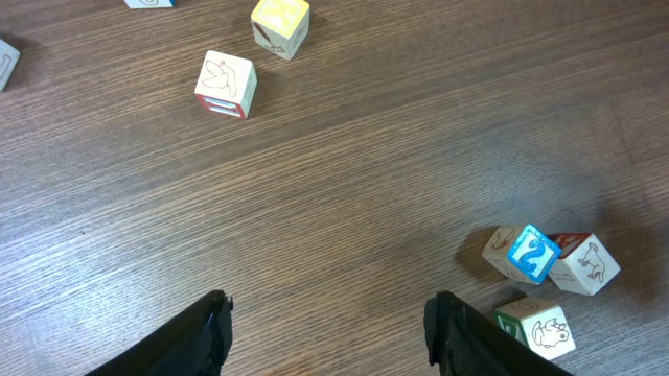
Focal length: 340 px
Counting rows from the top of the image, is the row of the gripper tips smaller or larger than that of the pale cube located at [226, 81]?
The row number is larger for the gripper tips.
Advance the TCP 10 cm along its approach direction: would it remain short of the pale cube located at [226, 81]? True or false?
true
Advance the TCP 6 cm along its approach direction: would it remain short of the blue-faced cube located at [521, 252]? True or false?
true
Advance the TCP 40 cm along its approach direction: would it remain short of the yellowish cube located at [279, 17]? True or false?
false
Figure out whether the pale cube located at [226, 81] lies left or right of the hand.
Should be left.
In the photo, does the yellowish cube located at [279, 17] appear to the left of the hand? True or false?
true
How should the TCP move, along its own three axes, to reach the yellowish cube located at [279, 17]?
Measured from the fingertips in the end effector's frame, the yellowish cube located at [279, 17] lies 3.6 cm to the left, 7.6 cm up and 17.9 cm forward.
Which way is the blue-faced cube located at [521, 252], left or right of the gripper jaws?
Right, as far as I can tell.
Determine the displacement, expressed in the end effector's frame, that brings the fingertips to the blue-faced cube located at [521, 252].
The gripper should go 12.1 cm to the right, 6.0 cm down and 10.7 cm forward.
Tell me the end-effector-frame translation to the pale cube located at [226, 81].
The TCP reaches the pale cube located at [226, 81] after a tool-frame translation of 6.8 cm to the left, 3.9 cm up and 15.0 cm forward.
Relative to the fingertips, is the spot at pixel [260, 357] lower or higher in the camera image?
The spot at pixel [260, 357] is lower in the camera image.
